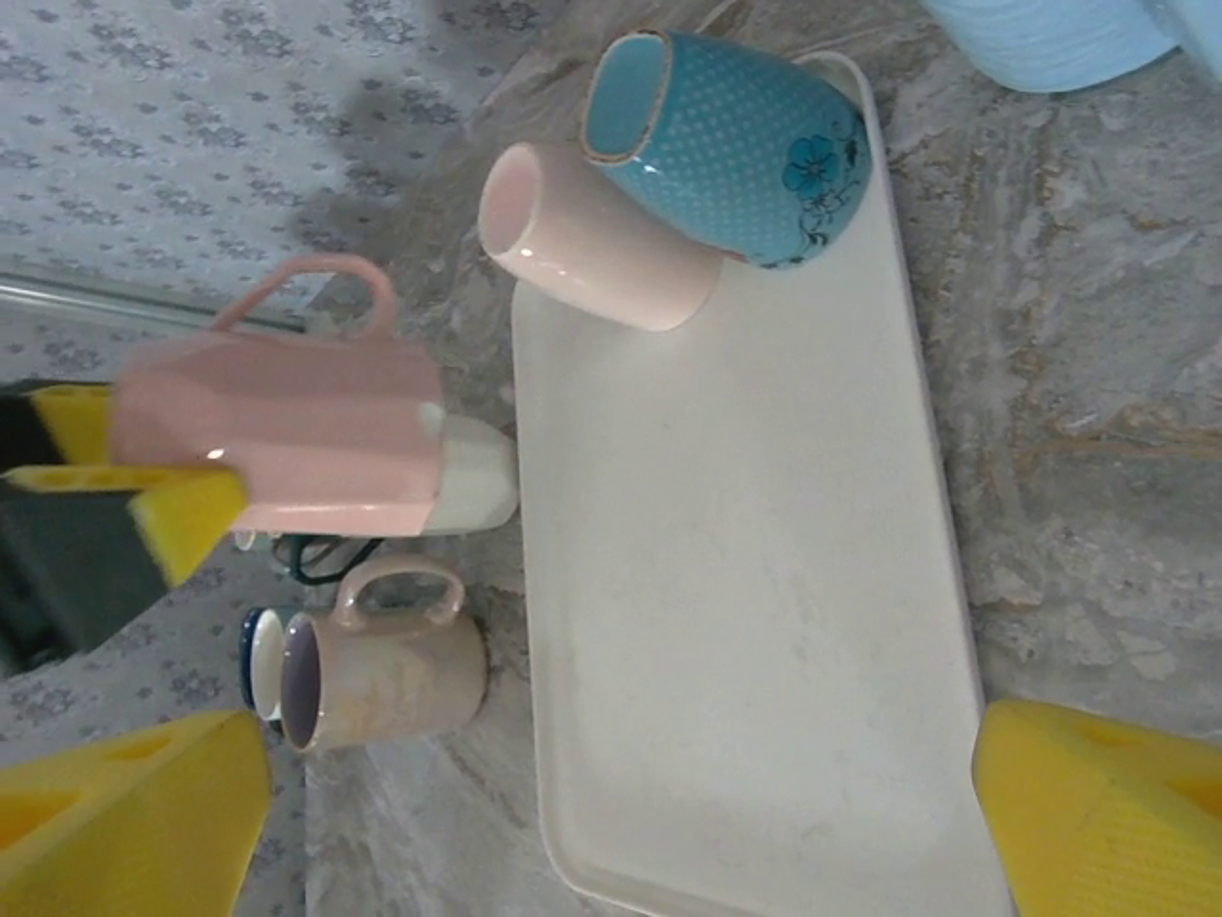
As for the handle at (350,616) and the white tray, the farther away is the handle.
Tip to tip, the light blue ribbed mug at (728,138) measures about 12 centimetres.
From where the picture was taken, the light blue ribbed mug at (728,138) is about 27 centimetres away.
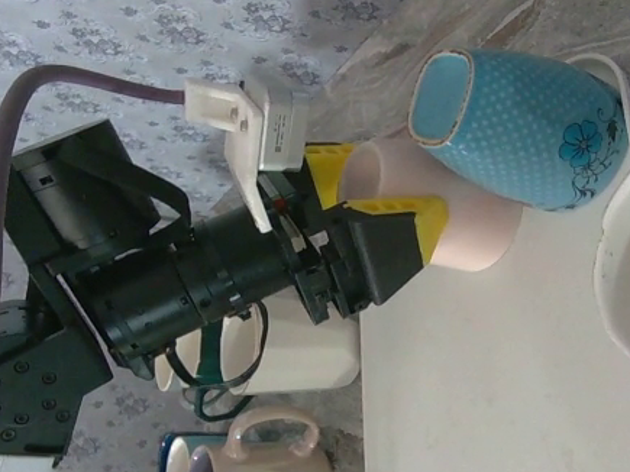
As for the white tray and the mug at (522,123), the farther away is the white tray.
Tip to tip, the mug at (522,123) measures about 12 centimetres.
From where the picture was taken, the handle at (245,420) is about 49 centimetres away.
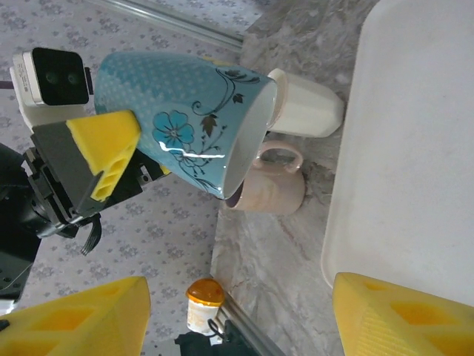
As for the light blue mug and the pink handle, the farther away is the pink handle.
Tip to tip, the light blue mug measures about 12 centimetres.
